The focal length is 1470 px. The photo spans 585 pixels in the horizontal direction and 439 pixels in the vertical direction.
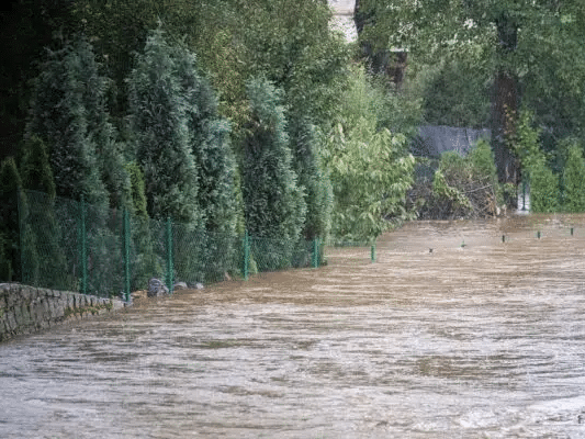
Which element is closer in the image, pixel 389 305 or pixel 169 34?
pixel 389 305

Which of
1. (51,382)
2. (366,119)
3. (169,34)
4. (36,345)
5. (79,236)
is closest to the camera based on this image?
(51,382)

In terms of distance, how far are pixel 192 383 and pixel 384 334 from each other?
4383 millimetres

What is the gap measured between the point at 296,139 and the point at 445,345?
13.2 meters

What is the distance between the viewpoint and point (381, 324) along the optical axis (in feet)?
60.0

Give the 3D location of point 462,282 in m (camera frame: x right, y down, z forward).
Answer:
(2.89, 1.07, 24.93)

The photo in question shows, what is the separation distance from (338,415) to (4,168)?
847cm

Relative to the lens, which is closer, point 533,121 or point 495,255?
point 495,255

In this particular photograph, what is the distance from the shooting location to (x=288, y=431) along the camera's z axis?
10.8m

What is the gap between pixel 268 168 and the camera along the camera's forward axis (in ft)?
90.6

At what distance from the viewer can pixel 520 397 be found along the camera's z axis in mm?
12281

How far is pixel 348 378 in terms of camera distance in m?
13.5

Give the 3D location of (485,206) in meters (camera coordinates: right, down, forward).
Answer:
(6.24, -0.41, 47.45)

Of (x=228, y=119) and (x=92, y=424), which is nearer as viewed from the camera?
(x=92, y=424)

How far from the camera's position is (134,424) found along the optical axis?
1107cm

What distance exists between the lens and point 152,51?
23969 mm

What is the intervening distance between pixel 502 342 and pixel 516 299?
5.61 m

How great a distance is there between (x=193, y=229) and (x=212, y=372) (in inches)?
392

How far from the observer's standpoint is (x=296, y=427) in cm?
1099

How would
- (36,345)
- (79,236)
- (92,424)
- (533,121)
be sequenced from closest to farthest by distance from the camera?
(92,424) → (36,345) → (79,236) → (533,121)

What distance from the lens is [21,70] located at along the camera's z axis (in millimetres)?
25579

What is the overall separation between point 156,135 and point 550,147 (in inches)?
1230

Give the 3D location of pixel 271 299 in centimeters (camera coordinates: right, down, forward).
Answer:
(-31, 120, 2221)
